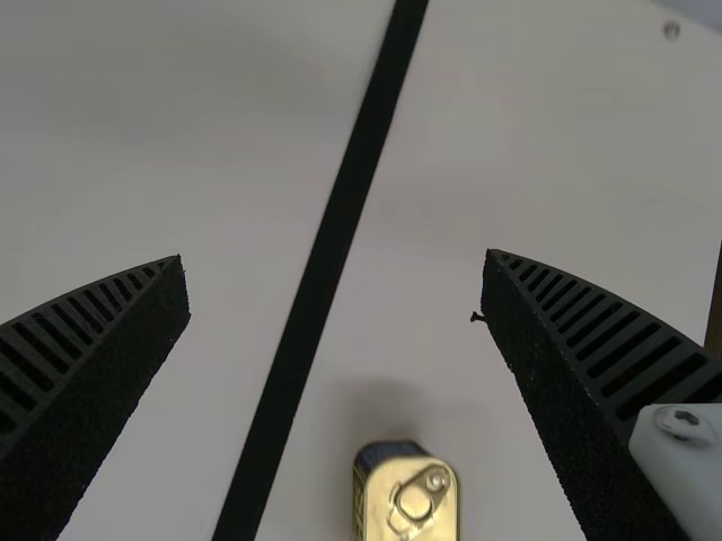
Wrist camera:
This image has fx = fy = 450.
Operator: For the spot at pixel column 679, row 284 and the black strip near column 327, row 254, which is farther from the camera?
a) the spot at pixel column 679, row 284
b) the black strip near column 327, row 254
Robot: a
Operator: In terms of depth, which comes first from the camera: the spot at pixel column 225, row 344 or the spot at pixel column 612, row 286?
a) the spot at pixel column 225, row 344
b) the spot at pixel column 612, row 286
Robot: a
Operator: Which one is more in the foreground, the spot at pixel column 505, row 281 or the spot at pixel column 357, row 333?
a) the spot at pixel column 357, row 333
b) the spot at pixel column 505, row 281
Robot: b
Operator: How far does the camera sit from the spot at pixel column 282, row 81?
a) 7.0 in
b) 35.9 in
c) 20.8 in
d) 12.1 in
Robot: d
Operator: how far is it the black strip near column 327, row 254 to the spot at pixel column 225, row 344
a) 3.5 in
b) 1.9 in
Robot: a
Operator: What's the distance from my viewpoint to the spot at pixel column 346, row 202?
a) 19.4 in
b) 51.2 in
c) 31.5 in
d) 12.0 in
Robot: d
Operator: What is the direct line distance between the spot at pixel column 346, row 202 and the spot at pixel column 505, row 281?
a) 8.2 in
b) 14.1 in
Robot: a
